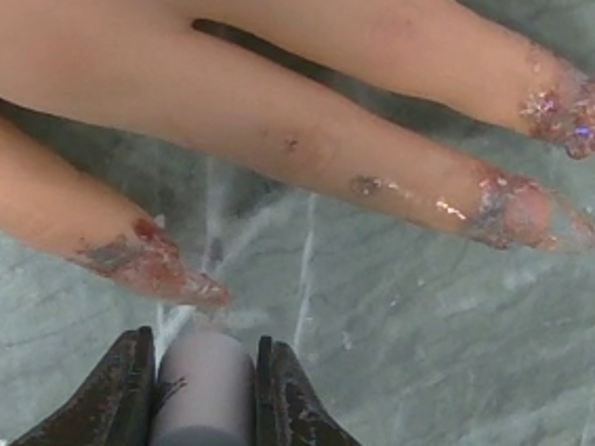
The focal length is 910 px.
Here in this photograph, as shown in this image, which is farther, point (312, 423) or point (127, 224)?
point (127, 224)

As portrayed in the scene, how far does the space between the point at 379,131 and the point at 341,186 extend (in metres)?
0.011

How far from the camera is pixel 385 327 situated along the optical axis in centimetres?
19.6

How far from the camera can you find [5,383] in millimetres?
181

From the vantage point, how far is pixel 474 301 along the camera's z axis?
0.198 metres

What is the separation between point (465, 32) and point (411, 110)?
27 mm

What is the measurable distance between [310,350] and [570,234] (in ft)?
0.199

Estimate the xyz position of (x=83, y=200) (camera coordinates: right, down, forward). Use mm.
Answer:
(-35, -4, 147)

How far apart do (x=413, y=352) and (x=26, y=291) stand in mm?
84

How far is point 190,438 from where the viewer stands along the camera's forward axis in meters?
0.116

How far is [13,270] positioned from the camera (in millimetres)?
170

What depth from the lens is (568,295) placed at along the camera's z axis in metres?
0.204

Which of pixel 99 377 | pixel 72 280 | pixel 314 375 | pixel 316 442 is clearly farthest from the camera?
pixel 314 375

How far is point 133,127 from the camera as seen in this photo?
0.138 metres

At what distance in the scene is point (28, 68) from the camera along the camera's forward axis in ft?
0.409

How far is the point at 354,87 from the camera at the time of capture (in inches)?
6.48

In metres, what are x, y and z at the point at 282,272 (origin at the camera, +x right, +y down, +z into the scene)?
(-0.003, 0.010, 0.184)

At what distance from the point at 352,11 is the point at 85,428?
75 millimetres

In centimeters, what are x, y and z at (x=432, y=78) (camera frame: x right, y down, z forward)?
(2.1, -2.3, 14.9)

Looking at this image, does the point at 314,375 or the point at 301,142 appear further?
the point at 314,375

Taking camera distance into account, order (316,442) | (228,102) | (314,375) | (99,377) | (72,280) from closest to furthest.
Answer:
(316,442) < (99,377) < (228,102) < (72,280) < (314,375)

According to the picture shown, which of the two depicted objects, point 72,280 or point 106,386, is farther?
point 72,280

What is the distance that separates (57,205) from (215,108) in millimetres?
31
